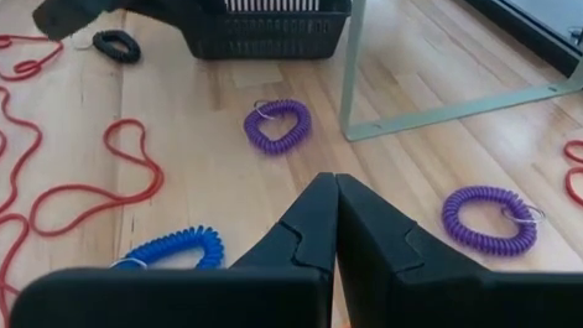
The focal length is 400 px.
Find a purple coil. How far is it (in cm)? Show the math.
Pixel: (279, 107)
Edges: (248, 139), (308, 113)
Size in the image = √((308 - 248)² + (139 - 113)²) = 65 px
Real size ≈ 5.0 cm
Depth = focal length × real size / size in the image = 400 × 5.0 / 65 = 30.8 cm
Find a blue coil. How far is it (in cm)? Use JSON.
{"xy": [197, 237], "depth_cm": 22.6}
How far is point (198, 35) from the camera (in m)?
0.34
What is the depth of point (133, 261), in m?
0.21
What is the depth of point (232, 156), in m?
0.28
